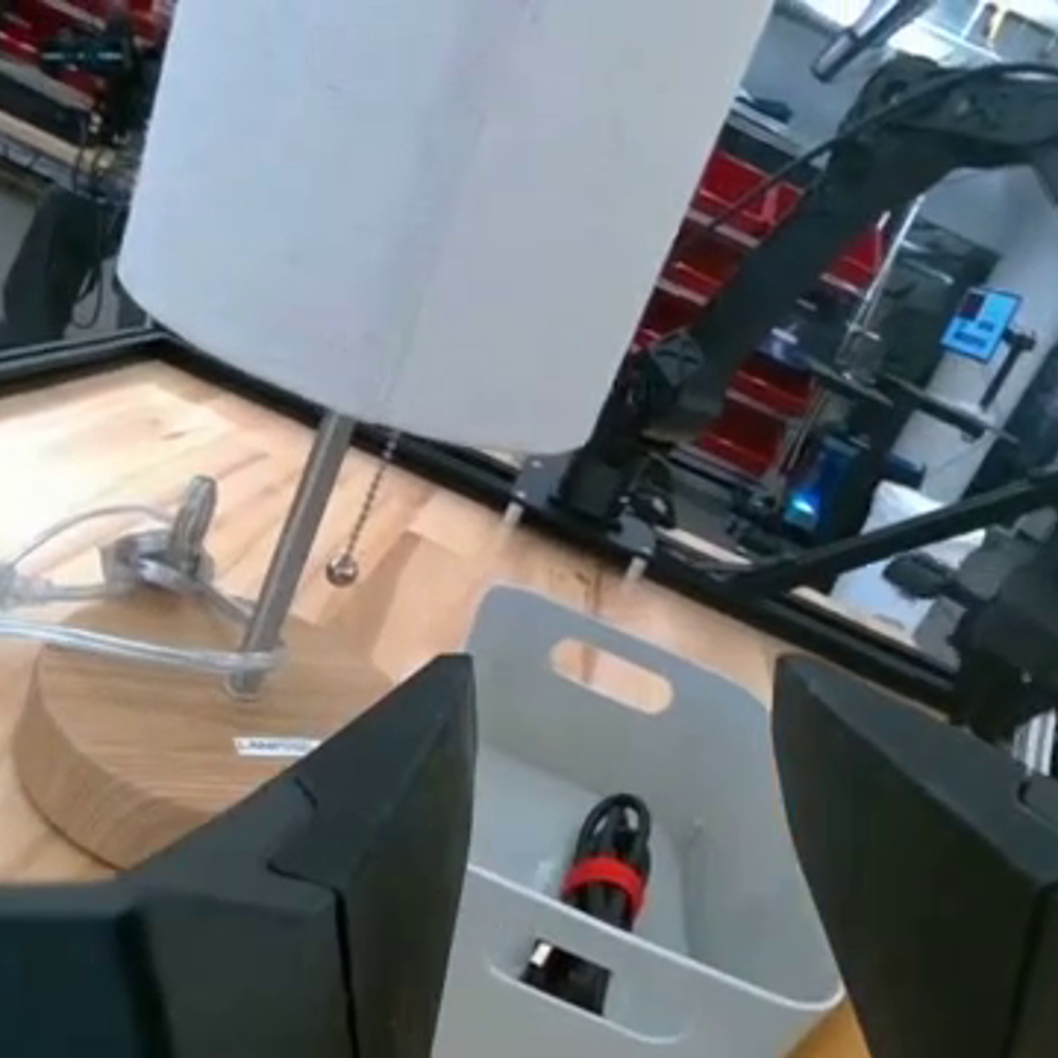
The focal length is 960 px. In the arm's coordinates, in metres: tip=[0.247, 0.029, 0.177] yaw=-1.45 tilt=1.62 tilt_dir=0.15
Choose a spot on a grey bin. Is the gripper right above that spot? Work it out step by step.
Grey bin: pixel (627, 856)
Where the gripper would land: below the picture
Error right in the picture ≈ 0.093 m
Error up in the picture ≈ 0.224 m
Picture right, in the arm's axes = (cos(yaw), sin(yaw)) = (cos(-1.45), sin(-1.45)) = (0.121, -0.993)
Picture up, in the arm's axes = (-sin(yaw), cos(yaw)) = (0.993, 0.121)
Move = error right × picture right + error up × picture up = 0.093 × (0.121, -0.993) + 0.224 × (0.993, 0.121) = (0.234, -0.065) m
New position = tip + move = (0.247, 0.029) + (0.234, -0.065) = (0.481, -0.036) m
Distance to move = √(0.234² + (-0.065)²) = 0.243 m
Lined up (within 0.02 m)? 0.243 ≥ 0.02, so no
